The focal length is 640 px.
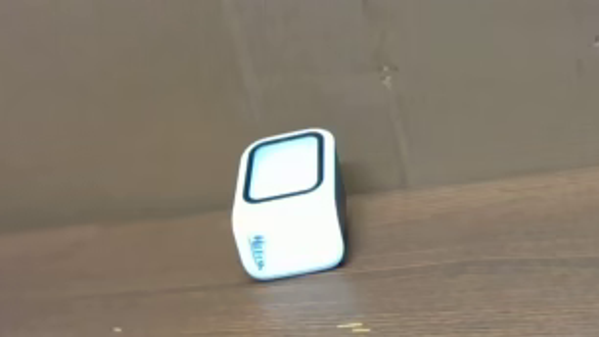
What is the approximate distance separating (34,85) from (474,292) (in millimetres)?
580

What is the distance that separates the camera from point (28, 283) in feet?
2.267

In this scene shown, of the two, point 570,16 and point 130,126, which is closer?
point 570,16

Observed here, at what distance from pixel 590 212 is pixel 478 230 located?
0.304ft

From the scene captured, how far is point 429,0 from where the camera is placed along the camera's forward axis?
57.8cm

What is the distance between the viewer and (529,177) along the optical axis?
0.601 metres

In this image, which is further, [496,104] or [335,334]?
[496,104]

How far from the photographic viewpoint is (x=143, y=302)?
0.573 metres

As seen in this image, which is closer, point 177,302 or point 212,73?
point 177,302

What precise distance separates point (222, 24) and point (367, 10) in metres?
0.151

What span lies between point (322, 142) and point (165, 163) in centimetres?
24.9

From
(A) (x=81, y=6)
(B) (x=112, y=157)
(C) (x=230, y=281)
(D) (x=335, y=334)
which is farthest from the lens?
(B) (x=112, y=157)

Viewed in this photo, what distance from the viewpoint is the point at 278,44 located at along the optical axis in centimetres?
64.6

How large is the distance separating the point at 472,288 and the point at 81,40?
511mm

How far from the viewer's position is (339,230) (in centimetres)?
52.3

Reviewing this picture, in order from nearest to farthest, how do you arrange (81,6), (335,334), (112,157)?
1. (335,334)
2. (81,6)
3. (112,157)

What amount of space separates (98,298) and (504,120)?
41.8 cm

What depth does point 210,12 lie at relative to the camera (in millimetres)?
660

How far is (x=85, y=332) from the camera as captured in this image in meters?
0.552

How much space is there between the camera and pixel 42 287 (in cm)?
67.0

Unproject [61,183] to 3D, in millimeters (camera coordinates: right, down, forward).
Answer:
(-297, 21, 833)

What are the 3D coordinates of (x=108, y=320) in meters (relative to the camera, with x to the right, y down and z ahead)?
(-0.165, 0.133, 0.563)

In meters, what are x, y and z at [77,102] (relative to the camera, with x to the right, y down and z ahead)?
(-0.254, -0.074, 0.768)
